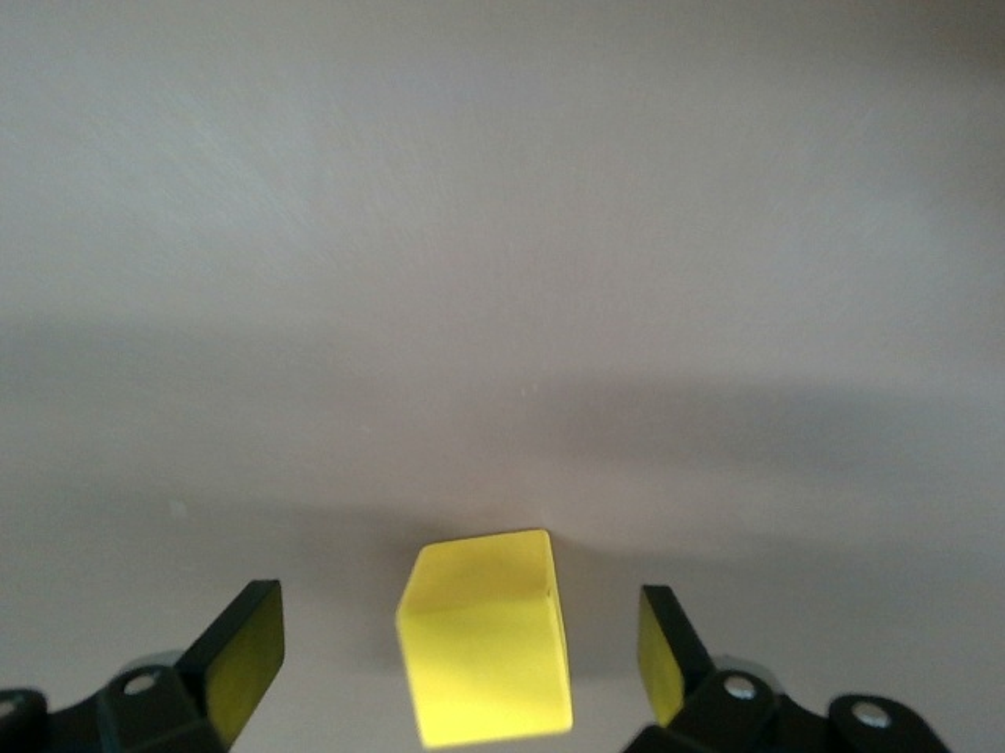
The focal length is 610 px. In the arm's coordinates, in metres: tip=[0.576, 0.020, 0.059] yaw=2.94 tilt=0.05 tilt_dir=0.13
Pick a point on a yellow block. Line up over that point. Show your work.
Yellow block: pixel (479, 612)
Spot straight below the gripper: (484, 508)
Gap right in the picture ≈ 0.002 m
Gap up in the picture ≈ -0.014 m
Picture right, in the arm's axes = (cos(yaw), sin(yaw)) = (cos(2.94), sin(2.94)) = (-0.980, 0.200)
Picture up, in the arm's axes = (-sin(yaw), cos(yaw)) = (-0.200, -0.980)
Move = gap right × picture right + gap up × picture up = 0.002 × (-0.980, 0.200) + (-0.014) × (-0.200, -0.980) = (0.001, 0.014) m
Target = tip + move = (0.576, 0.020) + (0.001, 0.014) = (0.577, 0.034) m
Distance to move = √(0.001² + 0.014²) = 0.014 m
Already lined up (within 0.02 m)? 0.014 < 0.02, so yes
